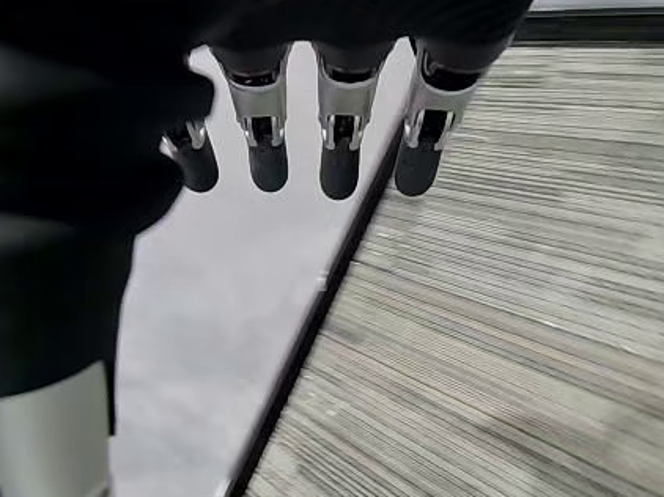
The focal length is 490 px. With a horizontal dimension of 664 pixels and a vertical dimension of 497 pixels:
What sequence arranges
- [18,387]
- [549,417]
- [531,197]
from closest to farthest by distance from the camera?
[18,387], [549,417], [531,197]

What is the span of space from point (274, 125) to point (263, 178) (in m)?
0.030

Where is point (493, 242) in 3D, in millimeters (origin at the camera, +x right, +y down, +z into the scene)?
(229, -6, 733)

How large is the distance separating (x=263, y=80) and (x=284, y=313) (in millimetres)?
594

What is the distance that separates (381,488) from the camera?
0.672m

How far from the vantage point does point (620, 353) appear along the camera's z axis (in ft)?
1.934

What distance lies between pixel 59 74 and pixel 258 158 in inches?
5.10

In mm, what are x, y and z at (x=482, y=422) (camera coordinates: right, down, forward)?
(194, 225, 636)

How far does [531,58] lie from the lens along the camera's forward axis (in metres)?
0.822

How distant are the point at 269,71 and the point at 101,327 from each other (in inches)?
3.46

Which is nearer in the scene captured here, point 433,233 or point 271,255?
point 271,255

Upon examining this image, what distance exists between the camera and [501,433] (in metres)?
0.620

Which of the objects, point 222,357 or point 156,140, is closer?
point 156,140

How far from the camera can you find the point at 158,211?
6.6 centimetres

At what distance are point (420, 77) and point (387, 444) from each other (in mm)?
657

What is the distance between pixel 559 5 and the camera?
2.421 feet

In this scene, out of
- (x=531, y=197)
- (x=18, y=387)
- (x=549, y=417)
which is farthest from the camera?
(x=531, y=197)

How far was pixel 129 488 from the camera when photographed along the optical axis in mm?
592

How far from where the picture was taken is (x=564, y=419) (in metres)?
0.590

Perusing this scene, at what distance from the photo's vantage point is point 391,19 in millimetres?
83

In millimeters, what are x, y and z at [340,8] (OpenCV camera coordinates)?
(1, -36, 80)

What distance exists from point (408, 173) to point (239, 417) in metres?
0.617

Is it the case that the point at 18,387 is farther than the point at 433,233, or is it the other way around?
the point at 433,233
